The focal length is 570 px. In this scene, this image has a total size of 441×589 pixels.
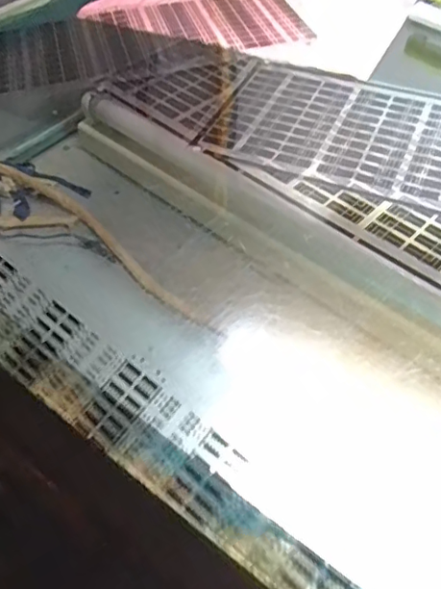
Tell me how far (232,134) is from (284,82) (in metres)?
0.08

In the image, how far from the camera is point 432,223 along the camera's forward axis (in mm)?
358

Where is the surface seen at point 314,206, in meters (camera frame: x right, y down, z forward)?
(0.062, -0.058, 0.373)

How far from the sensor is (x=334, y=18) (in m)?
0.56

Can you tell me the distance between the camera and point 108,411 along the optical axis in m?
0.28

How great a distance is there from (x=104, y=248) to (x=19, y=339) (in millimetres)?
280

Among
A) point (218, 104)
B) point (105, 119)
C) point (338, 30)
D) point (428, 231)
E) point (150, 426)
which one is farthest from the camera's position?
point (105, 119)

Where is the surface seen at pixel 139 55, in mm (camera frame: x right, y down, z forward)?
(-72, -213, 501)

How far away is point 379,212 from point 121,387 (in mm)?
199

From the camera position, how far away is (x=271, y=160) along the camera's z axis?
404mm

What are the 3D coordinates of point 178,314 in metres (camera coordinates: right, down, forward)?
(-0.040, 0.018, 0.548)

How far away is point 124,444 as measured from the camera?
0.27 metres

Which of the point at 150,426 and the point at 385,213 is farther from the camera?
the point at 385,213

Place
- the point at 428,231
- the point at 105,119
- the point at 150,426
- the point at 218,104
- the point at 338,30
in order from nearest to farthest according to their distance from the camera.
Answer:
the point at 150,426
the point at 428,231
the point at 218,104
the point at 338,30
the point at 105,119

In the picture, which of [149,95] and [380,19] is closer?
[149,95]

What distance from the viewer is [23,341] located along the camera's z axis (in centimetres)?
31.0

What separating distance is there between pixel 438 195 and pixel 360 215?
5.7 centimetres

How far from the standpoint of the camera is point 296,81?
1.548ft

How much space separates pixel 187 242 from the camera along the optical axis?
0.60 m

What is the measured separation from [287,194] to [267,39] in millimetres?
212

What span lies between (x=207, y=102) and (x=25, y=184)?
275mm

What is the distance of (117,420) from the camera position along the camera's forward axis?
0.899 ft
